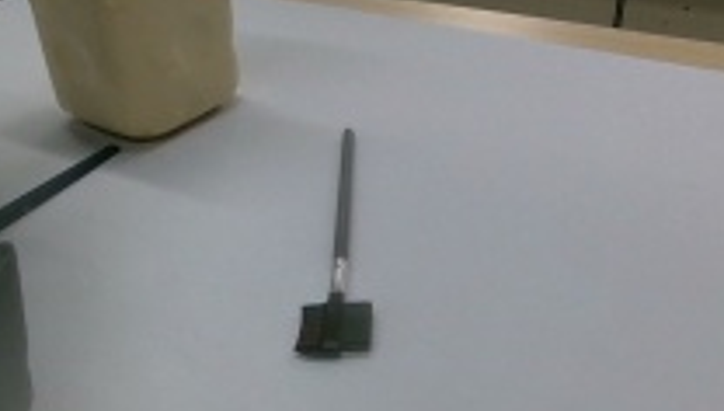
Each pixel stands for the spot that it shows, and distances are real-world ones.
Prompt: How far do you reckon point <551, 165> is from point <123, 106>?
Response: My estimate is 209 mm.

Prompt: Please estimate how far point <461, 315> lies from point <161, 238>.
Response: Best guess: 129 mm.

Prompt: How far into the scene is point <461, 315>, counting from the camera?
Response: Close to 263 mm.

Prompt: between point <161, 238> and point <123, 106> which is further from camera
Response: It would be point <123, 106>.

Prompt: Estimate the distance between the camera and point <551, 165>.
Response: Approximately 349 mm.

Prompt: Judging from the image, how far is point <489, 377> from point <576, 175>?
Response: I'd say 134 mm.

